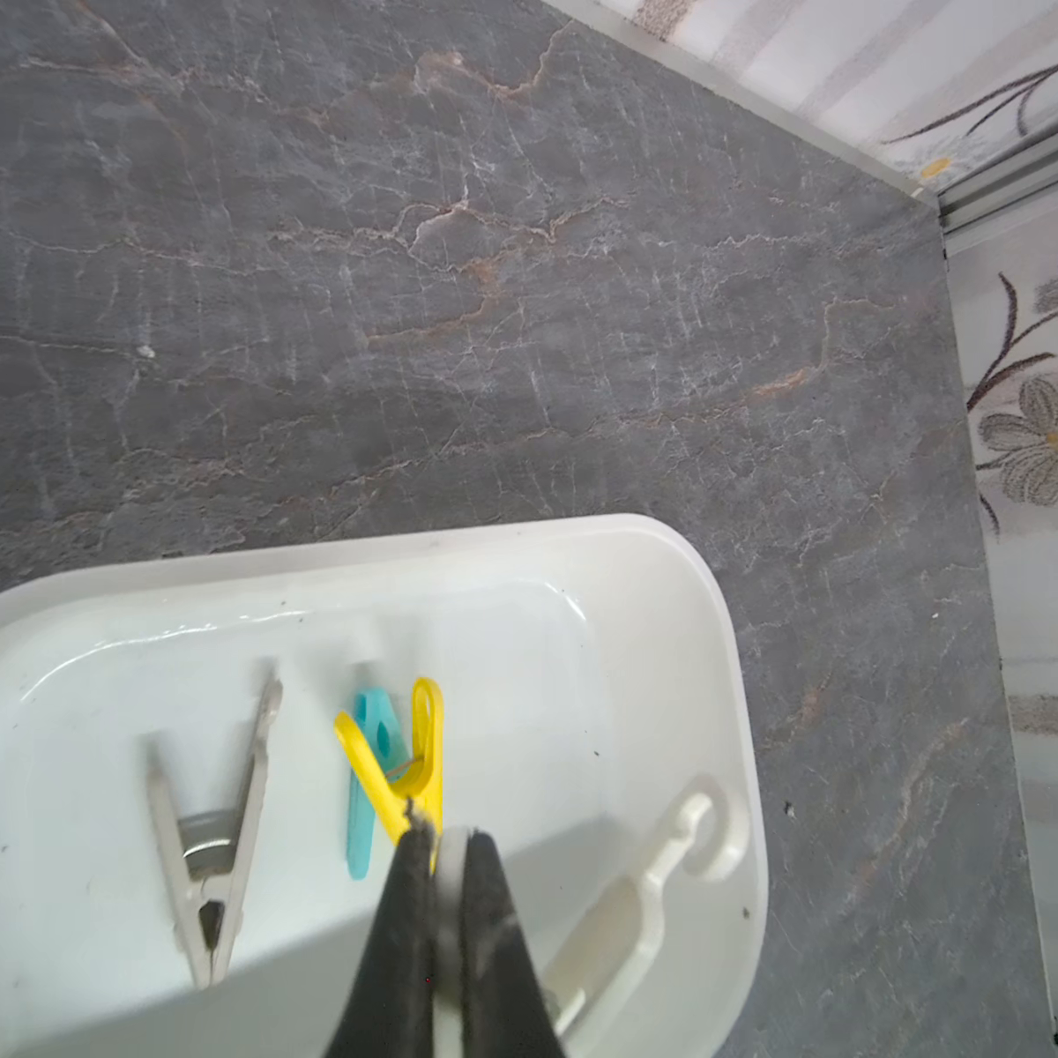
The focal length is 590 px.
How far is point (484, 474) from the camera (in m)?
0.244
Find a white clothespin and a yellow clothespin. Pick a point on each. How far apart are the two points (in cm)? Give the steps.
White clothespin: pixel (208, 843), depth ≈ 17.3 cm
Yellow clothespin: pixel (413, 787), depth ≈ 18.8 cm
Offset in the image plane ≈ 6.1 cm
Depth offset = 18.8 − 17.3 = 1.5 cm
Straight-line distance = √(offset in the image plane² + depth offset²) = √(6.1² + 1.5²) = 6.3 cm
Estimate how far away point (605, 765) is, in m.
0.252
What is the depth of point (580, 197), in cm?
29.1
